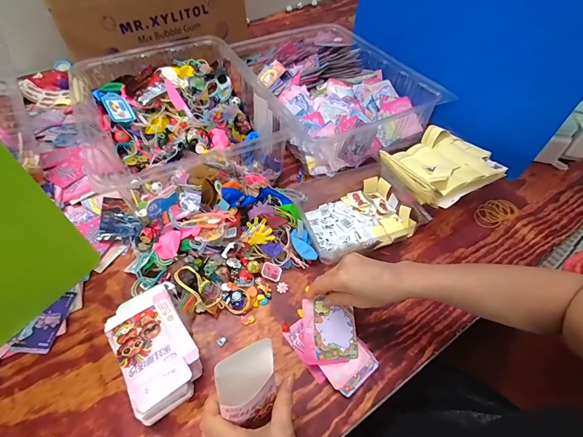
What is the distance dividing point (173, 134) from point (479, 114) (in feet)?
2.053

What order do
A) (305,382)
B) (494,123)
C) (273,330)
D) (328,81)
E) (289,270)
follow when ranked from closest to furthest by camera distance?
(305,382), (273,330), (289,270), (494,123), (328,81)

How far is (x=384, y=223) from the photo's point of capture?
0.583m

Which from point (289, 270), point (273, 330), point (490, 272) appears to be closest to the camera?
point (490, 272)

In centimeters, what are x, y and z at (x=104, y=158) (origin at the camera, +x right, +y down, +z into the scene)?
(-39.0, -12.6, 66.3)

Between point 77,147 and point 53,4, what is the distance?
0.327 meters

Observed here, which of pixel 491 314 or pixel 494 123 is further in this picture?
pixel 494 123

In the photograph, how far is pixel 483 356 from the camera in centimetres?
63.8

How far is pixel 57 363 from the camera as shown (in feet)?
1.474

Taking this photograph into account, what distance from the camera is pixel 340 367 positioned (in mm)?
435

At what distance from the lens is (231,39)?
967 mm

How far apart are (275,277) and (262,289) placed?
0.101 ft

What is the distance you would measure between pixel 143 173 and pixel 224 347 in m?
0.386

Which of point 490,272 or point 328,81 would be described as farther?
point 328,81

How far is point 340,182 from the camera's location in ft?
2.170

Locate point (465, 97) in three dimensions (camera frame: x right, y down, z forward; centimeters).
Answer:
(34.8, -24.2, 63.9)

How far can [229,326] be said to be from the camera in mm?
481

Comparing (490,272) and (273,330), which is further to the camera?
(273,330)

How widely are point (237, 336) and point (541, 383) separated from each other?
562 millimetres

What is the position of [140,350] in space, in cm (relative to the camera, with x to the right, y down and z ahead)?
(-19.1, 16.8, 40.4)

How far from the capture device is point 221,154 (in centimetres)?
59.4

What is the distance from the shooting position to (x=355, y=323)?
1.574 ft

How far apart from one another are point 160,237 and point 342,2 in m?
1.384
